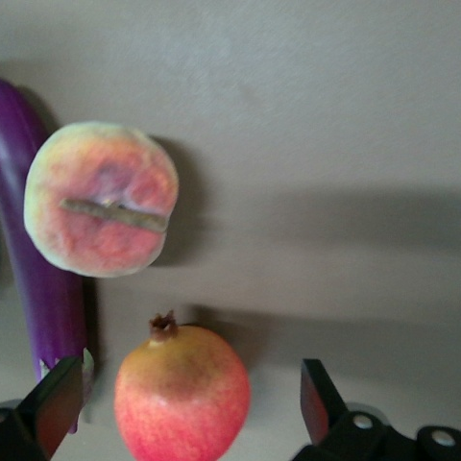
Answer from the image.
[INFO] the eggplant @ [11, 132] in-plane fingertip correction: left by 10.8 cm; up by 11.1 cm
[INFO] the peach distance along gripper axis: 1.4 cm
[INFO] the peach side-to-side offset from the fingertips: left by 4.2 cm
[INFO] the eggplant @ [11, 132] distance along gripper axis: 6.2 cm
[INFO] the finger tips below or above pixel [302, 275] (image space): below
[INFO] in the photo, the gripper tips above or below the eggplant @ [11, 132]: below
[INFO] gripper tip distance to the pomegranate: 2.9 cm
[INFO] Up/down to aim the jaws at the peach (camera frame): up
